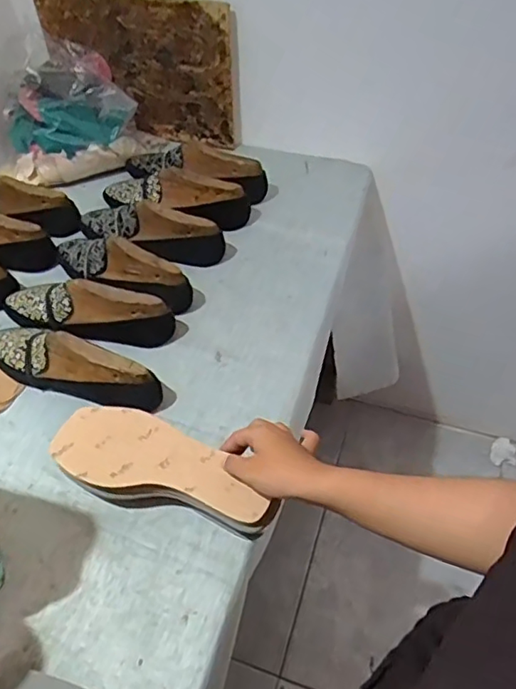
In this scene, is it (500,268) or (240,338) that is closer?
(240,338)

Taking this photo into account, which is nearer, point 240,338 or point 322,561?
point 240,338

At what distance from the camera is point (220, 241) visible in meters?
0.85

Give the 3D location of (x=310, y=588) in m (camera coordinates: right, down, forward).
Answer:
(0.116, 0.538, 1.267)

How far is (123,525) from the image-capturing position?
2.037ft

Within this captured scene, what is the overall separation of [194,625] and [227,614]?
0.03 metres

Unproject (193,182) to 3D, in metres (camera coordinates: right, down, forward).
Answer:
(-0.102, -0.255, 0.887)

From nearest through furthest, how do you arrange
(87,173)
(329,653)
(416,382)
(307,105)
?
(307,105) < (87,173) < (329,653) < (416,382)

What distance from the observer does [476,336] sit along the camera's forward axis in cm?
126.4

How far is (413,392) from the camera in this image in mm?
1474

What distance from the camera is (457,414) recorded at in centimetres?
146.0

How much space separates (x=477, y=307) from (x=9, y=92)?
991 mm

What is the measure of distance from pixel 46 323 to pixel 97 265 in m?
0.11

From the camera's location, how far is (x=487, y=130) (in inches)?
31.64

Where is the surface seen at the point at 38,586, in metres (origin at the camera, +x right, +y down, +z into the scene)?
(-0.224, 0.247, 0.582)

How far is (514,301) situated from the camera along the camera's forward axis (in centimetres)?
115.1

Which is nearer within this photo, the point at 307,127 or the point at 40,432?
the point at 40,432

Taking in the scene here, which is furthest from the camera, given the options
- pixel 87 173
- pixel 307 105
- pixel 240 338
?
pixel 87 173

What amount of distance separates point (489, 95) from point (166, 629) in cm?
72.5

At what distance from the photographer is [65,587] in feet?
1.91

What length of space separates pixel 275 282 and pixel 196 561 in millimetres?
418

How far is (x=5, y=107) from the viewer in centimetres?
96.2

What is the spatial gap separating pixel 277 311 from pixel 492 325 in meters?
0.63
